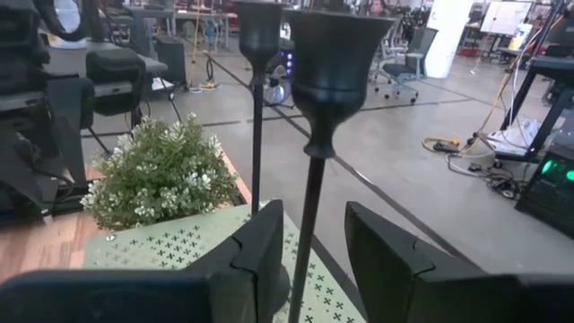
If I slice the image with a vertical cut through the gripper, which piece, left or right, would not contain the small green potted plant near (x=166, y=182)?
Right.
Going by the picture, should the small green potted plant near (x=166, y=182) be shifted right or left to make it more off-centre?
Left.
